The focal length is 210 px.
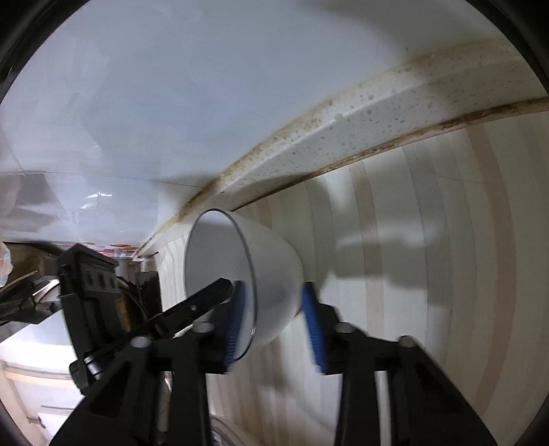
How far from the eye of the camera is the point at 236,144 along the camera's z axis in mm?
131

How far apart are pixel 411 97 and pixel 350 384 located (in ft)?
0.38

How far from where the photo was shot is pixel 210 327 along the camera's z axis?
0.253 feet

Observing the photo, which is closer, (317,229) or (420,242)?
(420,242)

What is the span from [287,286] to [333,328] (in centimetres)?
5.6

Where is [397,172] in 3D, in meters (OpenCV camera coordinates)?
(0.073, -0.035, 0.105)

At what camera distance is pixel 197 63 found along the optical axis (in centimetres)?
6.2

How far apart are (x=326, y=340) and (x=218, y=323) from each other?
4.4 cm

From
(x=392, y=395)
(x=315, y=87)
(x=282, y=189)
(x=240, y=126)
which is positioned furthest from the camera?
(x=282, y=189)

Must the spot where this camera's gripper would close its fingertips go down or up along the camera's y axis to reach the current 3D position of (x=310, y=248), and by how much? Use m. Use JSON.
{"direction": "up", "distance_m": 0.025}

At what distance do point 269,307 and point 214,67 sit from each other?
0.12 metres

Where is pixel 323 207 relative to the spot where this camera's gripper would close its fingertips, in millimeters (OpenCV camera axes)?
(35, -54, 16)

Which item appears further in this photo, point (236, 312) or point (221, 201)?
point (221, 201)

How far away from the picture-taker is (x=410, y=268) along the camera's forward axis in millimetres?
98

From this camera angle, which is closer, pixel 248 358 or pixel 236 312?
pixel 236 312

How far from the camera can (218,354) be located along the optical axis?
6.5 cm

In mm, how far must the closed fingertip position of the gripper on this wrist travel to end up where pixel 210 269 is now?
82

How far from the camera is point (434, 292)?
3.36 inches

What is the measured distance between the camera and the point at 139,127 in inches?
3.66

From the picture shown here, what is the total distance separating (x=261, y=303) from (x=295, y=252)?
56 millimetres

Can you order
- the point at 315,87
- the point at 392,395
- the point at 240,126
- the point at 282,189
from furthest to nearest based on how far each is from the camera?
the point at 282,189
the point at 240,126
the point at 315,87
the point at 392,395

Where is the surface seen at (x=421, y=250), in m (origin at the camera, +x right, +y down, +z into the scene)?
(0.080, 0.010, 0.093)

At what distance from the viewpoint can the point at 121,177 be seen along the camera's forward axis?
0.15m

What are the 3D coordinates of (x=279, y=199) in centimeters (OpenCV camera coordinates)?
(0.6, -2.8, 17.7)

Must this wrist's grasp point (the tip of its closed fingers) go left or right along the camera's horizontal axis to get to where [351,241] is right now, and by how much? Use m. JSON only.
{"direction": "right", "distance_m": 0.049}

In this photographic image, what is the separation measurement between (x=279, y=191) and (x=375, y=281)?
10.5 centimetres

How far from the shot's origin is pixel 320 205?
147mm
